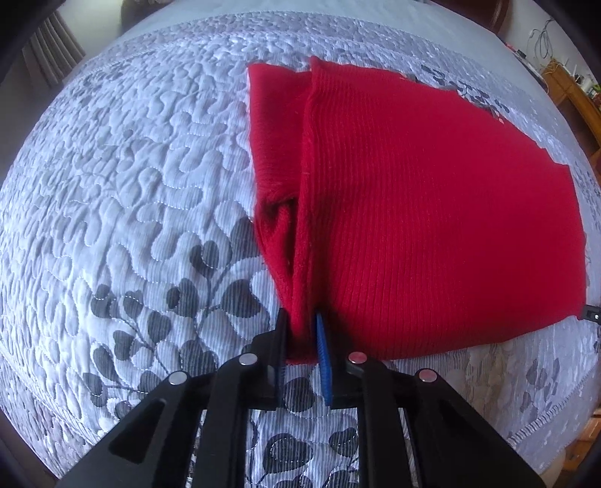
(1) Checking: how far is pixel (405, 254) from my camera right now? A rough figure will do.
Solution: Close to 5in.
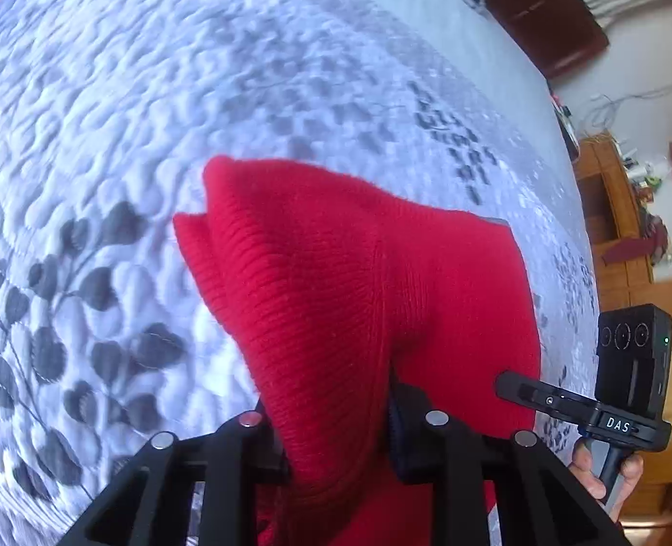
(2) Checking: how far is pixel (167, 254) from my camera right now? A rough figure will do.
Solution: Close to 5in.
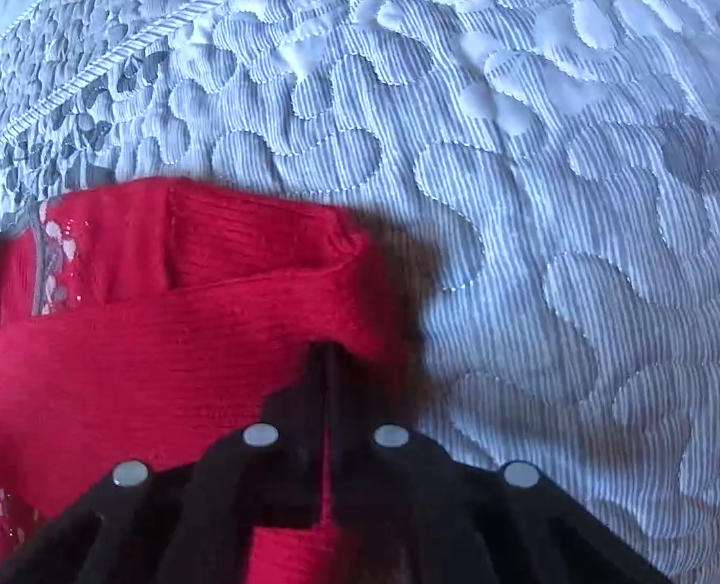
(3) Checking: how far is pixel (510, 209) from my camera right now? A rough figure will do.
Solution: Close to 4in.
